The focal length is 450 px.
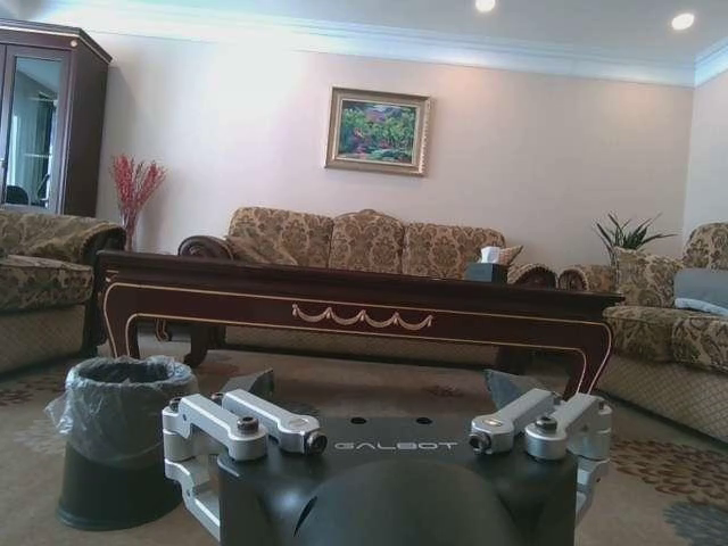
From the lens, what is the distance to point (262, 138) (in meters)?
3.532

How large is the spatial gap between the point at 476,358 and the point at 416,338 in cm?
132.1

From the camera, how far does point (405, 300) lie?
143.5 centimetres

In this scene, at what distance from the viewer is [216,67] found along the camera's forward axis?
352.2cm

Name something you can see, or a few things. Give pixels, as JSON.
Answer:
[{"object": "green plant", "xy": [627, 236]}]

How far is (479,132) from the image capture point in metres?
3.570

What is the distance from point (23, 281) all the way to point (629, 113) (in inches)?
164.93

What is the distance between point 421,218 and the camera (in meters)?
3.553

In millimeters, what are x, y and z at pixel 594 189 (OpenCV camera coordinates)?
(1908, -701, 3581)

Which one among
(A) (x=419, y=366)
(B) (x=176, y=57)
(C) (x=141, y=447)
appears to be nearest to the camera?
(C) (x=141, y=447)

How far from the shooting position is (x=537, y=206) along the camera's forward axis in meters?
3.570

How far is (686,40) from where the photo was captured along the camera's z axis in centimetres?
336.4

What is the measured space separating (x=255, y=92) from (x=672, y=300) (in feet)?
10.329

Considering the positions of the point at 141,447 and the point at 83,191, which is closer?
the point at 141,447

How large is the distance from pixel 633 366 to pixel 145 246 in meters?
3.217

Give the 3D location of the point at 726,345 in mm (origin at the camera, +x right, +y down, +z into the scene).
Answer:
(1188, 225, 1425)

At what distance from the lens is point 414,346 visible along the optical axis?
8.375 ft

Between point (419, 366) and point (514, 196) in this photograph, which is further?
point (514, 196)
